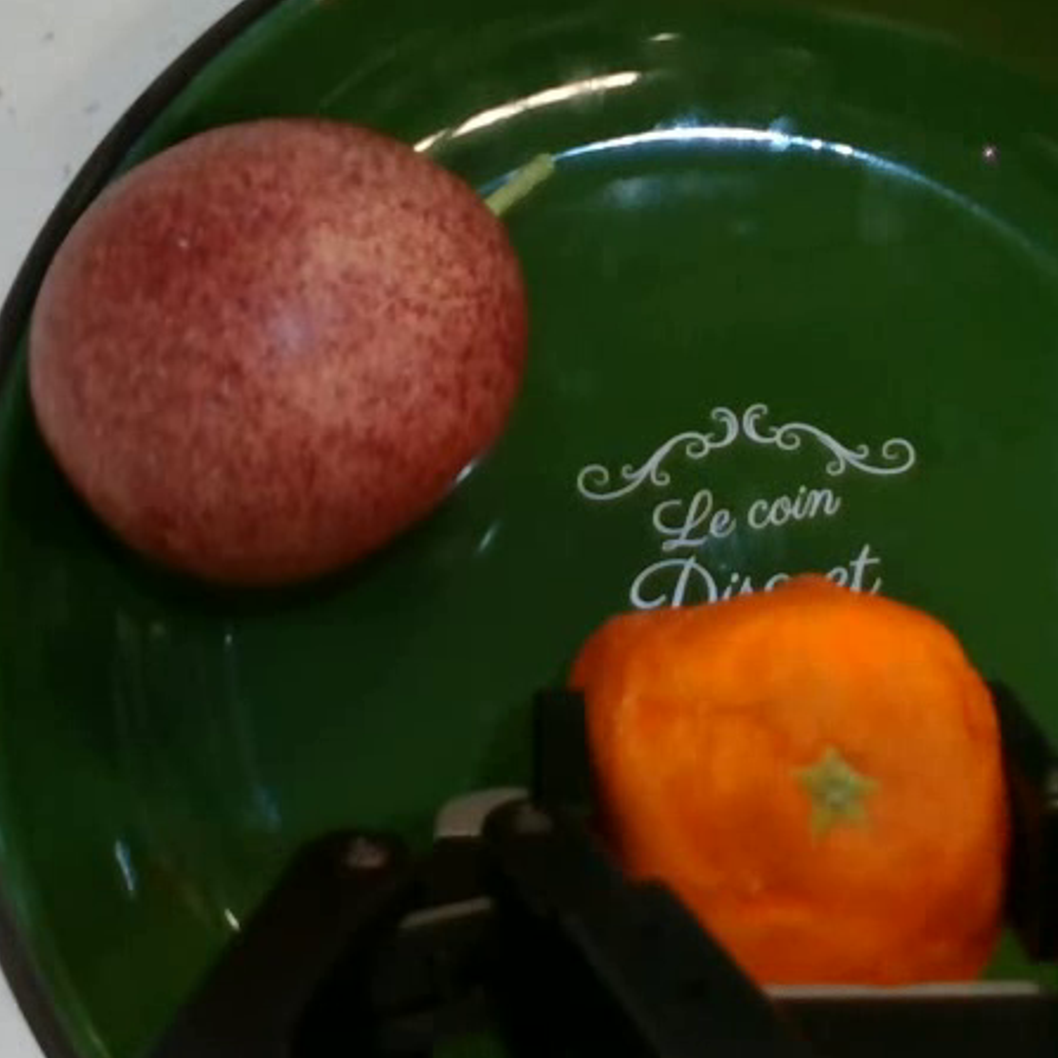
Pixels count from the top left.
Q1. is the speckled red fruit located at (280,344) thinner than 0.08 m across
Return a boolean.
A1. true

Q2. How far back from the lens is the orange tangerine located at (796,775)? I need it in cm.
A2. About 15.7 cm.

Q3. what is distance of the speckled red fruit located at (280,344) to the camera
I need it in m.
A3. 0.172 m.

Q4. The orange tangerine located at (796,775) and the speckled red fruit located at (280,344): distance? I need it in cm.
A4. 7.8 cm or so.

